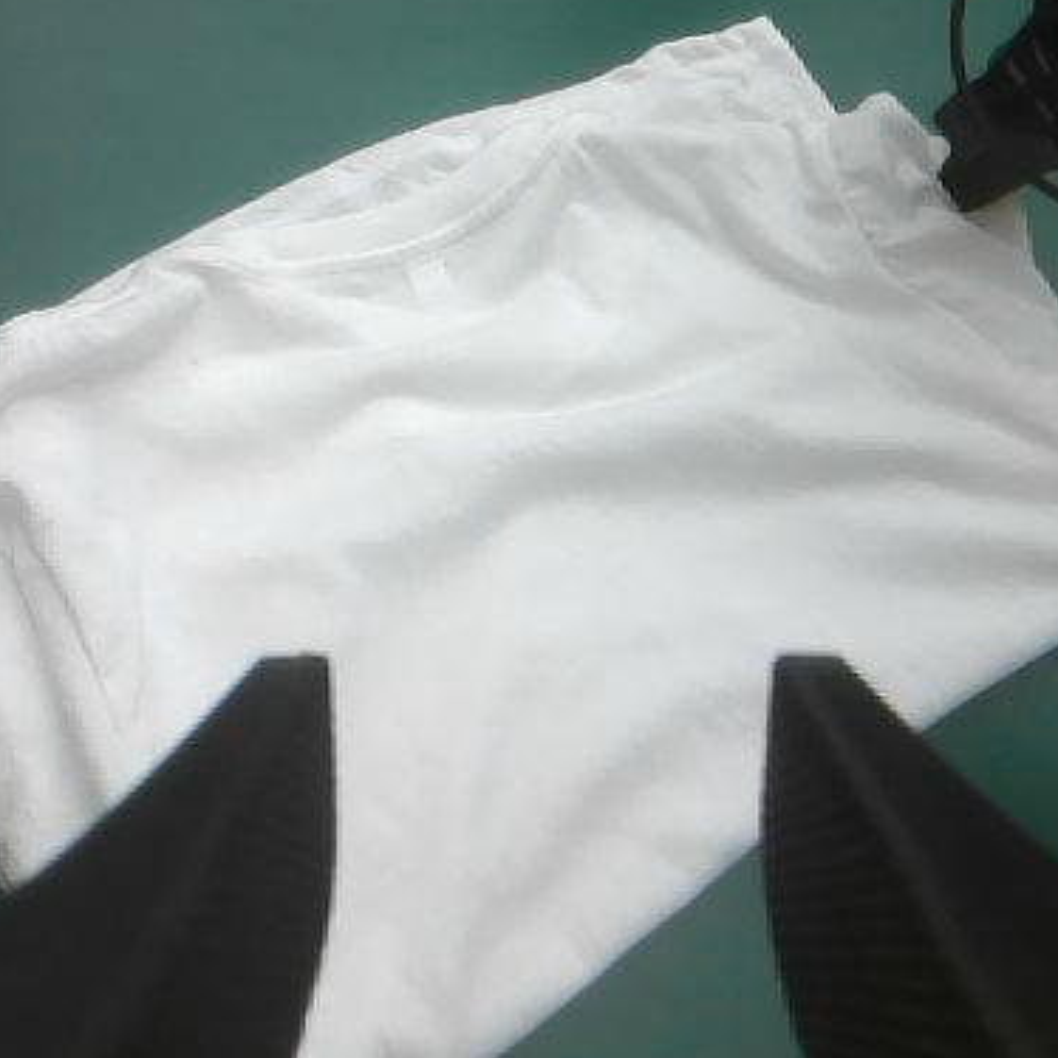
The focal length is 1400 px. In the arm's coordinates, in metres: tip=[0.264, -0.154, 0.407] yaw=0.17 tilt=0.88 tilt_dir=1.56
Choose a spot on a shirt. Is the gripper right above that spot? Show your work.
Shirt: pixel (504, 459)
Spot straight below the gripper: (327, 1036)
Gap right in the picture ≈ 0.053 m
Gap up in the picture ≈ 0.186 m
Picture right, in the arm's axes = (cos(yaw), sin(yaw)) = (cos(0.17), sin(0.17)) = (0.986, 0.169)
Picture up, in the arm's axes = (-sin(yaw), cos(yaw)) = (-0.169, 0.986)
Move = gap right · picture right + gap up · picture up = 0.053 · (0.986, 0.169) + 0.186 · (-0.169, 0.986) = (0.021, 0.192) m
Target = tip + move = (0.264, -0.154) + (0.021, 0.192) = (0.285, 0.038) m
Length of the move = √(0.021² + 0.192²) = 0.193 m
Lined up (within 0.02 m)? 0.193 ≥ 0.02, so no
